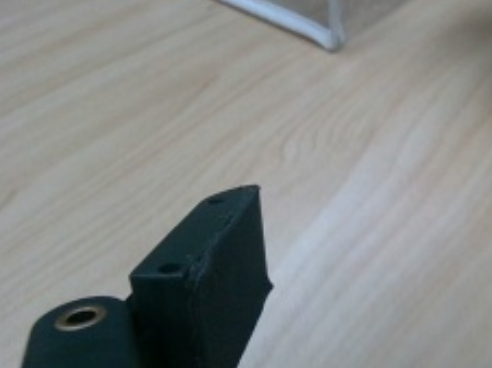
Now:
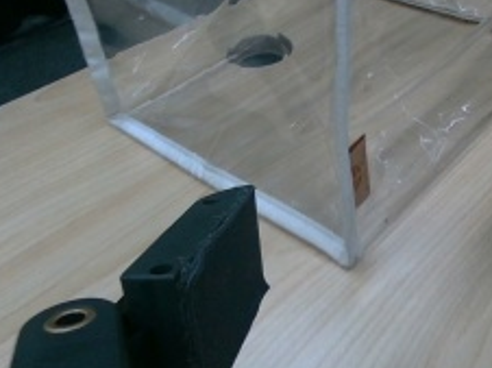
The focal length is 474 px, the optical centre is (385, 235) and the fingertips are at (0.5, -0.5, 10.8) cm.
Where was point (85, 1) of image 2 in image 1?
out of view
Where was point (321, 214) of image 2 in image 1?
[314, 15]
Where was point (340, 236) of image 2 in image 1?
[328, 28]
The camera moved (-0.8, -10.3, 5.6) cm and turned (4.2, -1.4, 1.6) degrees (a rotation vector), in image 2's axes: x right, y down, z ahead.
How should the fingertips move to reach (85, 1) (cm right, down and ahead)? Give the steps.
In image 1: out of view, so can't triangulate
Estimated depth ≈ 26.5 cm
Right of the camera ≈ -17.0 cm
Down from the camera ≈ -13.3 cm
Offset = (right, down, depth) - fingertips = (-17.0, -13.3, 26.5) - (0.5, -0.5, 10.8) = (-17.5, -12.8, 15.7) cm
Would closing now pinch that exact spot? no
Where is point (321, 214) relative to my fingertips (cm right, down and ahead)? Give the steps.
In image 1: (314, 15)
Lens distortion: small
Corrected for the turn = (314, 15) rotated by (-4.2, 1.4, -1.6) degrees = (322, 58)
Shift in y = 58 - 214 = -156 px
Pixels from centre = 58 - 235 = -177 px
Depth = (focal length * move down - pixels from centre * move ahead) / shift = (474 * (-10.3) - (-177) * 5.6) / (-156) = (-4882.2 - (-991.2)) / (-156) = -3891 / (-156) = 24.9 cm
Right of the camera = (x - centre x) * depth / focal length = (321 - 385) * 24.9 / 474 = -3.4 cm
Down from the camera = (y - centre y) * depth / focal length = (214 - 235) * 24.9 / 474 = -1.1 cm
Offset = (right, down, depth) - fingertips = (-3.4, -1.1, 24.9) - (0.5, -0.5, 10.8) = (-3.9, -0.6, 14.1) cm
Would closing now pinch that exact spot? no
